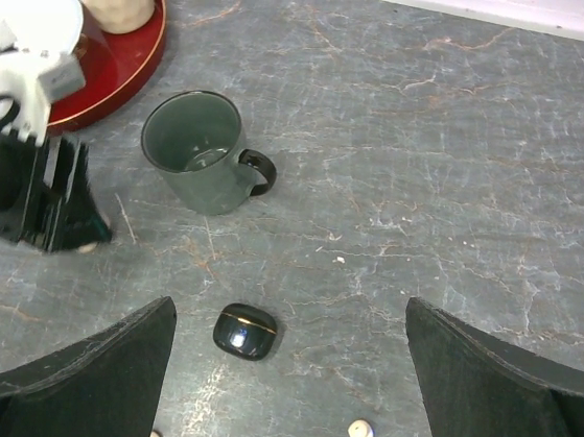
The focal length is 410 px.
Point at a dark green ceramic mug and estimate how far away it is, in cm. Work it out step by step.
Location: (193, 136)
Edges: (169, 99), (239, 205)
Span in pixels = sqrt((239 - 169)^2 + (205 - 99)^2) = 127 px
Real span ≈ 11.6 cm
Distance = focal length * real span / span in pixels = 410 * 11.6 / 127 = 37.4 cm
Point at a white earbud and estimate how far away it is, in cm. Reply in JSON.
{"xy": [360, 432], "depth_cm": 32.0}
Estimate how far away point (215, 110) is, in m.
0.380
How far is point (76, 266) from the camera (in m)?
0.415
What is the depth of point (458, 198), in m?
0.399
